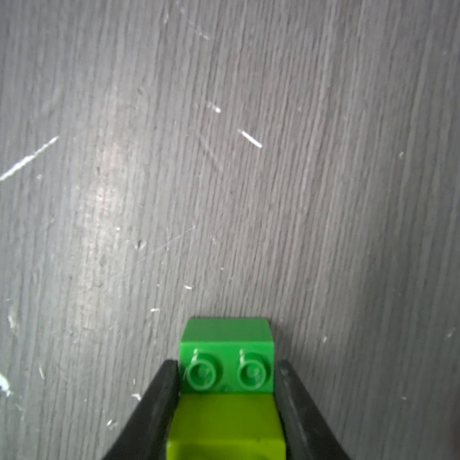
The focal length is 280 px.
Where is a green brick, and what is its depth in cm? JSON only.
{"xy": [227, 348], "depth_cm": 8.9}
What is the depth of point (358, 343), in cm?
11.0
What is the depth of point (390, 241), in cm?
10.7
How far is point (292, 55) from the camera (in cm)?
10.4
